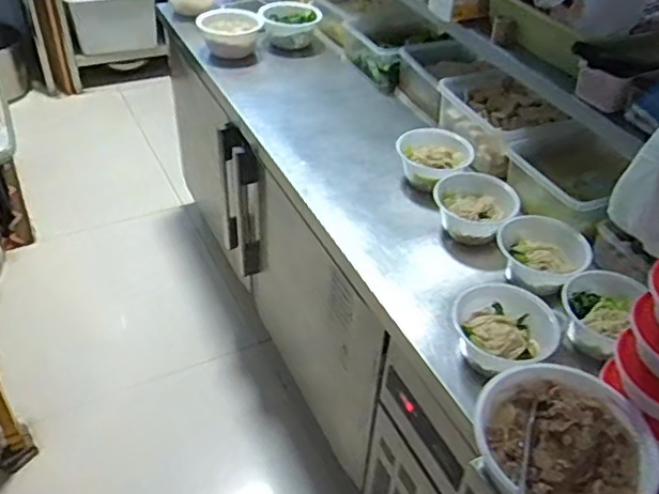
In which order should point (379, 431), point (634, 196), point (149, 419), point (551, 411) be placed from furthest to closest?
1. point (149, 419)
2. point (379, 431)
3. point (634, 196)
4. point (551, 411)

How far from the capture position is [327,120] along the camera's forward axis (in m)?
1.815

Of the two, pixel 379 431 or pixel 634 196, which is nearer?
pixel 634 196

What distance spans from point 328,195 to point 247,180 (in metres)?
0.411

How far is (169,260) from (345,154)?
3.692 ft

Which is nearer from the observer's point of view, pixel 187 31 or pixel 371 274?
pixel 371 274

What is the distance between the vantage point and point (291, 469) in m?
1.956

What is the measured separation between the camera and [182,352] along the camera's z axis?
2.139m

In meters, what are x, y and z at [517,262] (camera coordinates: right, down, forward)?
(0.359, 0.030, 1.197)

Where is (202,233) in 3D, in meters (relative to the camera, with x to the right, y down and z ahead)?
(-0.529, -0.056, 2.696)

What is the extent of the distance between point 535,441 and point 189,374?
141.7cm

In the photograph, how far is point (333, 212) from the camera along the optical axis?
1.387m

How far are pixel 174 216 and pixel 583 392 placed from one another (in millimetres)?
2234

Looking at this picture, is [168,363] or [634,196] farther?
[168,363]

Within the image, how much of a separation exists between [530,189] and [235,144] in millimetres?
801

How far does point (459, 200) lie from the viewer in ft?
4.561

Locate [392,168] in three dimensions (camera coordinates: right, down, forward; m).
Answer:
(0.160, -0.200, 1.612)

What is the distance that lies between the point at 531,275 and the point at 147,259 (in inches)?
68.10

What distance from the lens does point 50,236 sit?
269.7 cm

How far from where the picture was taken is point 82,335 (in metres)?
2.117

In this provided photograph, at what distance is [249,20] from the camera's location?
211.7 cm

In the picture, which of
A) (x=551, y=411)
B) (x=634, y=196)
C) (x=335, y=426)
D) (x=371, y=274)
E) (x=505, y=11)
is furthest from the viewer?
(x=335, y=426)

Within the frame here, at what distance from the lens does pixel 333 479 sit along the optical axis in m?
1.920
